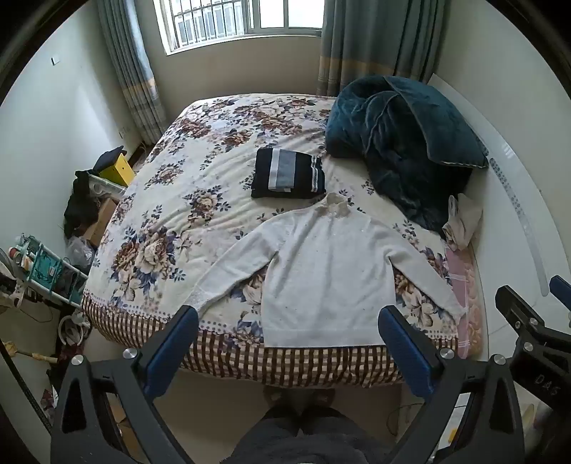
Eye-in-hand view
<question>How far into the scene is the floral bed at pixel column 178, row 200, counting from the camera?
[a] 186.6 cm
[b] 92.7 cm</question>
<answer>b</answer>
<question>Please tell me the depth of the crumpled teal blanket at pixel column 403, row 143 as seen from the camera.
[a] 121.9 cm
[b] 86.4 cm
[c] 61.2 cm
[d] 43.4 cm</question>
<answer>b</answer>
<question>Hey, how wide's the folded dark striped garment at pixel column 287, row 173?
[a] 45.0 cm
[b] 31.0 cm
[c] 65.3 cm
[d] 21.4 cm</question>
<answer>b</answer>
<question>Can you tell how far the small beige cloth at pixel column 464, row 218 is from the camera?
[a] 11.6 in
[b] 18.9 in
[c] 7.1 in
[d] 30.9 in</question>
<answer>d</answer>
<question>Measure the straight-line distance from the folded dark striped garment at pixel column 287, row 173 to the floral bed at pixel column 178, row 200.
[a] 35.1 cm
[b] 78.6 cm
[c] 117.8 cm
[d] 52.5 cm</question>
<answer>d</answer>
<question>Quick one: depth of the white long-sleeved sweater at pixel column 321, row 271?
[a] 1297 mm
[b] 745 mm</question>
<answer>b</answer>
